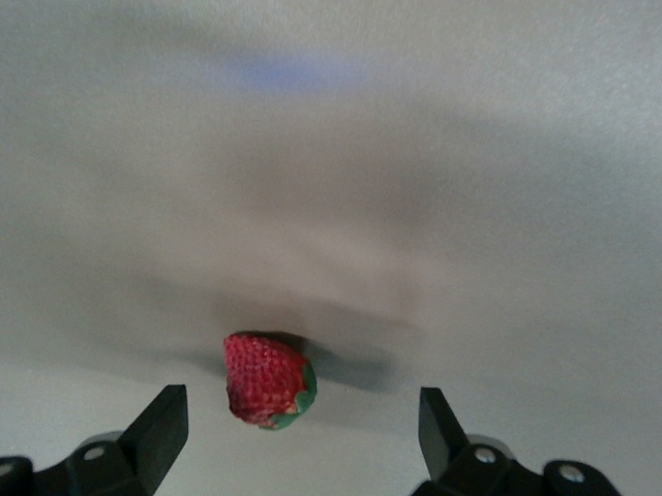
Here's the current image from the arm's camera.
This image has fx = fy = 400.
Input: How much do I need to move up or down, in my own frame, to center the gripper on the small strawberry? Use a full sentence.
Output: In the wrist view, the vertical jog that puts the tool tip in line with the small strawberry is 15mm up.
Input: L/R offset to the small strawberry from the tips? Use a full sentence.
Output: To be in line with the small strawberry, the fingertips should slide 11mm to the left.
